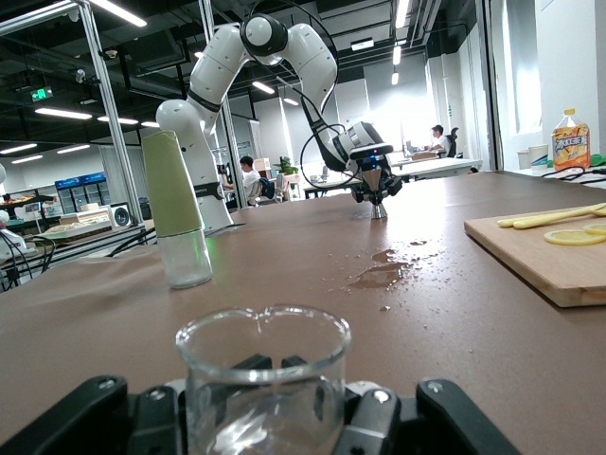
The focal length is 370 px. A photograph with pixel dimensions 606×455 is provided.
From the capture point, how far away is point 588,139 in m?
1.198

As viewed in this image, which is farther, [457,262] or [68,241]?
[68,241]

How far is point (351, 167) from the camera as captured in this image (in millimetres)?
908

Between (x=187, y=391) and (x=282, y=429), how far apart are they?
0.030 m

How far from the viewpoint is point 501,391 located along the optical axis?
217 millimetres

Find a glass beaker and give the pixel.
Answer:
[262,383]

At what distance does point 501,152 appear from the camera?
1505mm

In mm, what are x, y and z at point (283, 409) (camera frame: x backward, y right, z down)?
(-98, -6, 48)

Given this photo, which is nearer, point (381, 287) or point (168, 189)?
point (381, 287)

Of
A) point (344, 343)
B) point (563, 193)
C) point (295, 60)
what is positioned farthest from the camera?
point (295, 60)

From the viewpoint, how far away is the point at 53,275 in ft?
2.546

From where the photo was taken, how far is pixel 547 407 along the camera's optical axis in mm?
198

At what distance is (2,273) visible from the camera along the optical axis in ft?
4.244

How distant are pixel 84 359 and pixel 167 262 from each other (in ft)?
0.710

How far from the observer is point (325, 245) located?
684 millimetres

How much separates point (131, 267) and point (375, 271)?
51.5 cm

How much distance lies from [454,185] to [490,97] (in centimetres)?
43.8

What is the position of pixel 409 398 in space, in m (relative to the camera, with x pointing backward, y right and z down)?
(-0.113, 0.032, 0.052)
